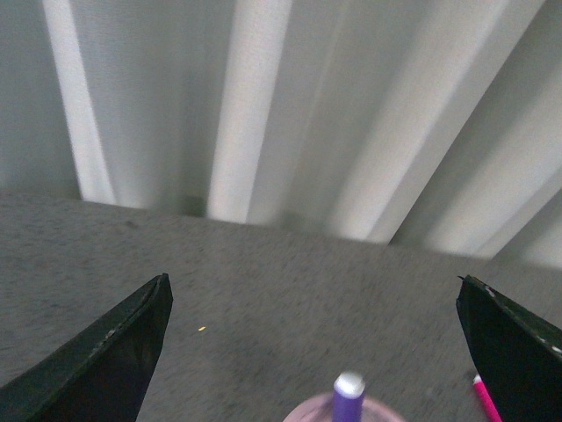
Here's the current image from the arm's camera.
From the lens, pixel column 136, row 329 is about 79 mm away.
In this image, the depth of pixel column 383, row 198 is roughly 393 mm.
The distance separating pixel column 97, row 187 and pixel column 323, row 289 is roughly 266 mm.
